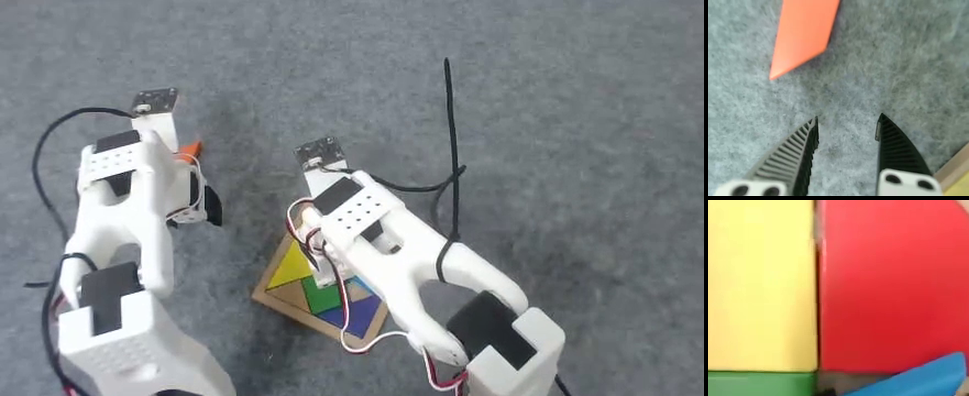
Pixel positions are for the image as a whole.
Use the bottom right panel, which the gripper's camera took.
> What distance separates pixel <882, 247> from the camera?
It's 3.8 in away.
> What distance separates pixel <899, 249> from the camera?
It's 3.8 in away.
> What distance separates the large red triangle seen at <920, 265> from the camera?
It's 3.9 in away.
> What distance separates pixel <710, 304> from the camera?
It's 4.1 in away.
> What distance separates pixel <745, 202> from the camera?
It's 3.7 in away.
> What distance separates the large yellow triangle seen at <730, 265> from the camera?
It's 4.0 in away.
